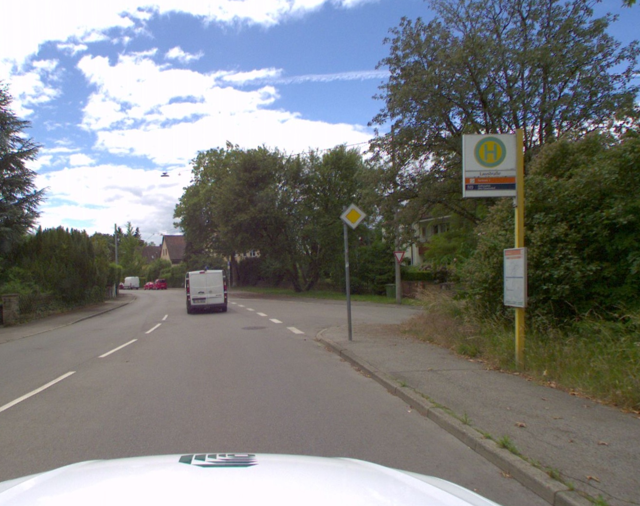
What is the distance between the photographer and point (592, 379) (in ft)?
20.1

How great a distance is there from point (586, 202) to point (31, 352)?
11.3 m

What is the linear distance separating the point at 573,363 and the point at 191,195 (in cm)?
4910

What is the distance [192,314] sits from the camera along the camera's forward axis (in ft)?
64.4

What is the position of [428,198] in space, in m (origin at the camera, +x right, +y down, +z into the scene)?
(2.37, -1.25, 12.13)

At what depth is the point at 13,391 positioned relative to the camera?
5.78m

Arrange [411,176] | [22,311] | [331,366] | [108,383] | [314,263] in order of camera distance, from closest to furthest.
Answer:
[108,383] → [331,366] → [411,176] → [22,311] → [314,263]

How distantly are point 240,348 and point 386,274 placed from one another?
2615 centimetres

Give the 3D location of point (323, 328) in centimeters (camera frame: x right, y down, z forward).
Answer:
(-4, 222, 1421)

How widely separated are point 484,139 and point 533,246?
214 cm

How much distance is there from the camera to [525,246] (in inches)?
288

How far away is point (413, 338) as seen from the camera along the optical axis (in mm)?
10901

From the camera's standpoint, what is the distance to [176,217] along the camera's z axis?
165ft

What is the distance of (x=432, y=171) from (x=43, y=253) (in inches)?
769

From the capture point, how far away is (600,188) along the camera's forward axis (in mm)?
8598

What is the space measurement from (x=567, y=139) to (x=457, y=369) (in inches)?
186

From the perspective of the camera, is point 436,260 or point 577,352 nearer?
point 577,352

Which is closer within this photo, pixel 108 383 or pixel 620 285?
pixel 108 383

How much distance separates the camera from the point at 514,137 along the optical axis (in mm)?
7733

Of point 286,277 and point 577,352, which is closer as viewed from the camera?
point 577,352

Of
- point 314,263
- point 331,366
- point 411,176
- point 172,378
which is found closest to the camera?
point 172,378

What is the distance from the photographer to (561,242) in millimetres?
8757

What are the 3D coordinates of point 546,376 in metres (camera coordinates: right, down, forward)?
(2.80, 1.60, 6.87)
